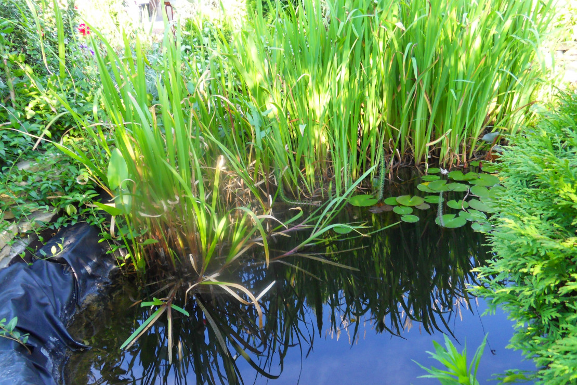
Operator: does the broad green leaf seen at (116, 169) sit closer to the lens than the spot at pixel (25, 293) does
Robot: Yep
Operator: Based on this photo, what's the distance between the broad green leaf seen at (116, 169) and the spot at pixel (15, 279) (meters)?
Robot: 1.12 meters
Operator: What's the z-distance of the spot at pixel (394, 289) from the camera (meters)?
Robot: 2.53 meters
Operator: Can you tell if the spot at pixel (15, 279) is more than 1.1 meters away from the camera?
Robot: Yep
